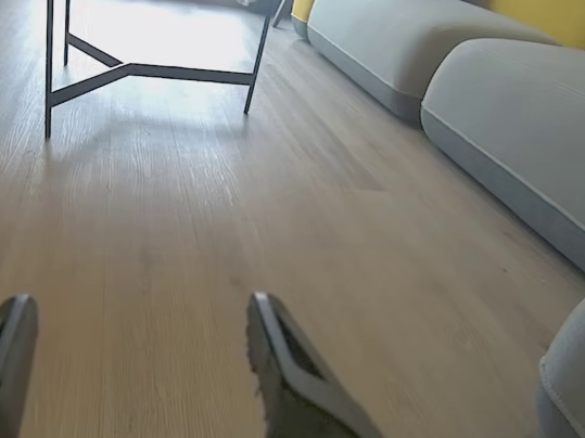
[INFO] deeper object, pixel <508, 298> vs pixel <377, 169>: Pixel <377, 169>
[INFO] pixel <179, 247> to pixel <364, 319> dist: 35.3cm
[INFO] camera range to pixel <359, 267>: 109.5cm
